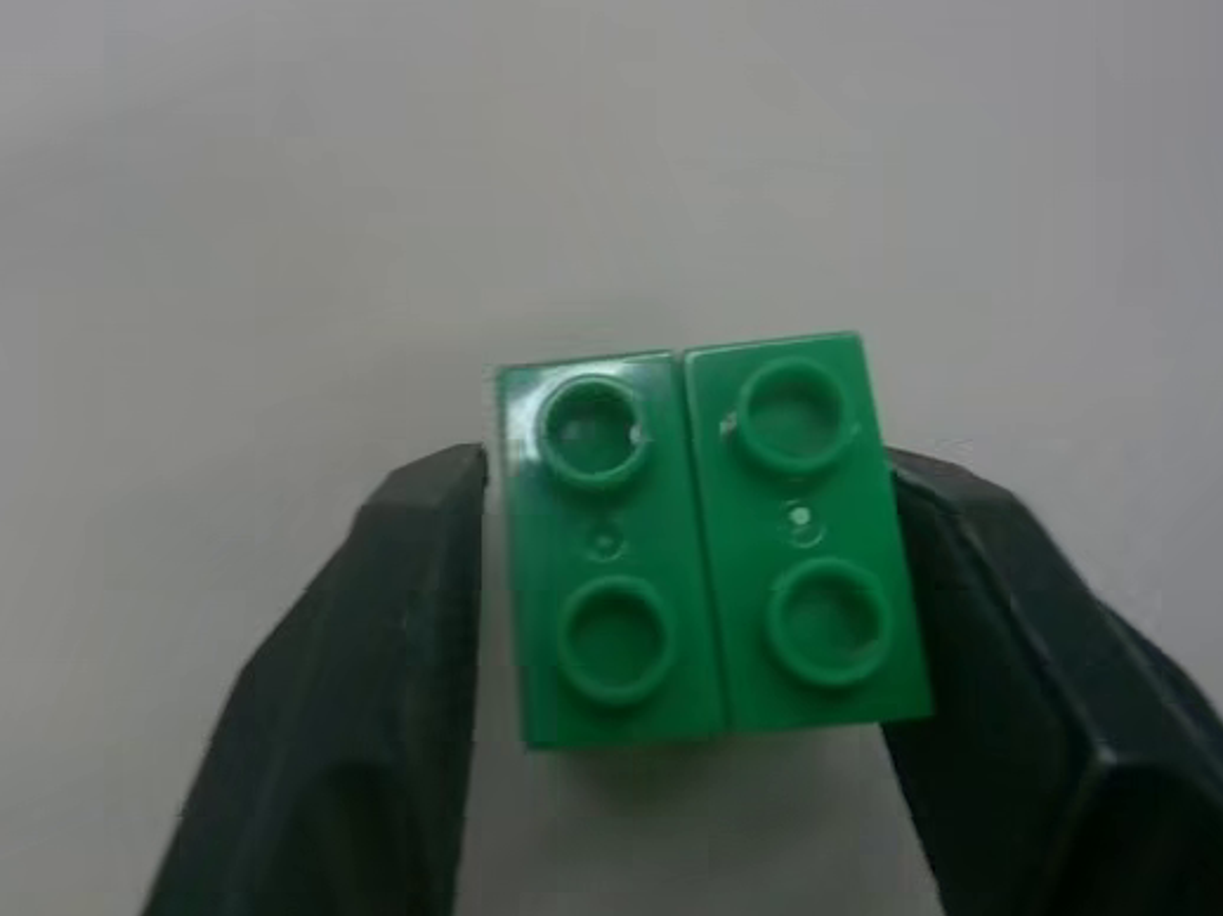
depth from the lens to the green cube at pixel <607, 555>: 8 cm
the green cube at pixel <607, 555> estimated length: 3 cm
